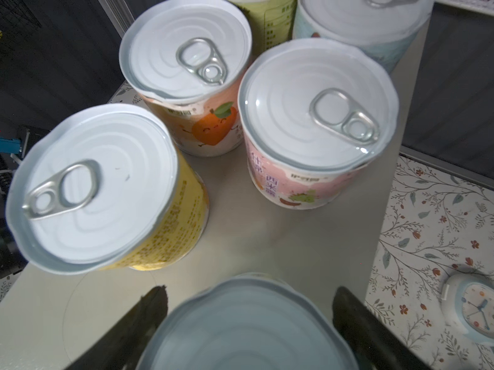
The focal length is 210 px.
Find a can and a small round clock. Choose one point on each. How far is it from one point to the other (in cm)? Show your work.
Can: pixel (187, 43), depth ≈ 11.8 cm
Small round clock: pixel (475, 309), depth ≈ 38.7 cm
Offset in the image plane ≈ 54.5 cm
Depth offset = 38.7 − 11.8 = 26.9 cm
Straight-line distance = √(offset in the image plane² + depth offset²) = √(54.5² + 26.9²) = 60.8 cm
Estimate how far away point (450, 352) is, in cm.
39.0
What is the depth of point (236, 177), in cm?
15.6
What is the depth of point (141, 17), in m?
0.12
